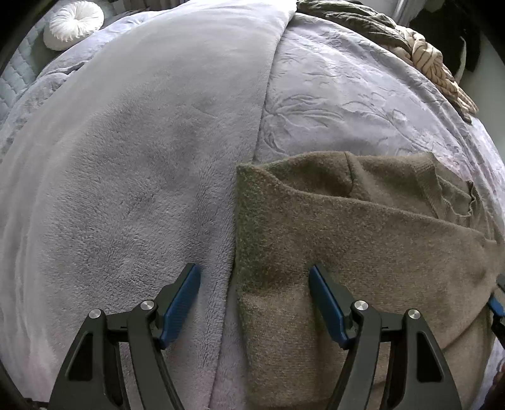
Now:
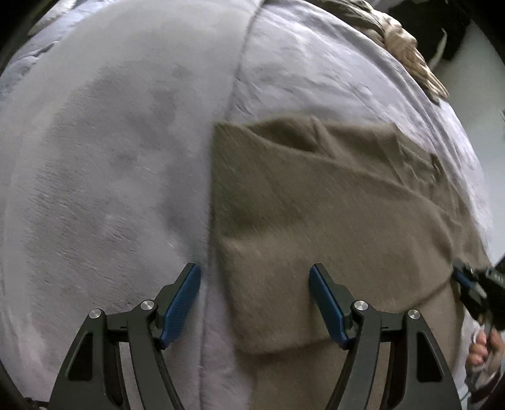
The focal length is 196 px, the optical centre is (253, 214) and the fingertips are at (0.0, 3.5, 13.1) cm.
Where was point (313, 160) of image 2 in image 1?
[341, 205]
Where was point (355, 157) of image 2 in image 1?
[391, 195]
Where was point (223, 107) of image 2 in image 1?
[251, 143]
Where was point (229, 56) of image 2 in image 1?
[256, 84]
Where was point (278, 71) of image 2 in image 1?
[308, 100]
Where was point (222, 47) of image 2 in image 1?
[248, 74]
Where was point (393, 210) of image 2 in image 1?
[428, 251]
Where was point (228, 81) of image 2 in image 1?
[255, 114]
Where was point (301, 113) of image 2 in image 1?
[335, 147]
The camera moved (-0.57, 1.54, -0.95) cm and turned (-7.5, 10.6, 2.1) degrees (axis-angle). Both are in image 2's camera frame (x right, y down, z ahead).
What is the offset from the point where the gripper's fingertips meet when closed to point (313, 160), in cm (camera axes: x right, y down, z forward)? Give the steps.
In image 1: (341, 205)
Lens distortion: too large to triangulate
Depth ≈ 13.7 cm
Right of the camera ≈ 4.4 cm
Down from the camera ≈ -4.0 cm
Offset = (right, down, depth) − fingertips = (4.4, -4.0, 13.7) − (0.0, 3.5, 13.1) = (4.4, -7.5, 0.6) cm
Is that point where the fingertips would close? no
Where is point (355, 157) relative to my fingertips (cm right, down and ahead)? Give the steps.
In image 1: (391, 195)
Lens distortion: too large to triangulate
Depth ≈ 15.4 cm
Right of the camera ≈ 9.2 cm
Down from the camera ≈ -5.1 cm
Offset = (right, down, depth) − fingertips = (9.2, -5.1, 15.4) − (0.0, 3.5, 13.1) = (9.2, -8.6, 2.3) cm
Is that point where the fingertips would close? no
